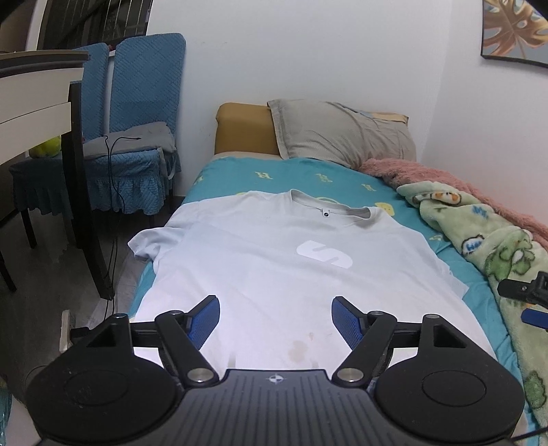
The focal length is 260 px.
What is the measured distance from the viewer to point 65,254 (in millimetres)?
865

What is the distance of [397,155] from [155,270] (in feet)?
3.486

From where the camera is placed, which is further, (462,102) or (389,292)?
(462,102)

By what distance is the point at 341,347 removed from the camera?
27.8 centimetres

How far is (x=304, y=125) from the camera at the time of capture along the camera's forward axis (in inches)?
36.90

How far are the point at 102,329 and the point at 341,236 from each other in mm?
449

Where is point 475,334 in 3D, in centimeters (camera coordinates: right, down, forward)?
(32.9, 15.5, 30.5)

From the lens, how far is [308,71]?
0.973m

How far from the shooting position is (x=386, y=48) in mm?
905

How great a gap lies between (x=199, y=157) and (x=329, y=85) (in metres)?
0.717

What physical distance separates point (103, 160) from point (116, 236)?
405 mm

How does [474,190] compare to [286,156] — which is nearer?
[474,190]

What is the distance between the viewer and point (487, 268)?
0.480 m

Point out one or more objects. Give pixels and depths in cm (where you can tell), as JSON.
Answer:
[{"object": "pink blanket", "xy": [428, 175], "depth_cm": 75.5}, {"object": "table", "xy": [38, 89]}, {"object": "pale grey-white T-shirt", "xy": [260, 261], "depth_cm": 39.5}, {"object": "grey pillow", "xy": [343, 134], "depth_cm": 95.2}, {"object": "teal bed sheet", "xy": [308, 175], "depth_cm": 80.2}]

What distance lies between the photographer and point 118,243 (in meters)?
0.980

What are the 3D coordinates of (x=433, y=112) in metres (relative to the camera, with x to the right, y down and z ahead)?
(0.873, -0.714, 1.099)

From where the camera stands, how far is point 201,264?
0.372 meters

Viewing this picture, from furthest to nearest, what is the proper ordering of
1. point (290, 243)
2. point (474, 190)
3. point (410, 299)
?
point (474, 190) → point (290, 243) → point (410, 299)
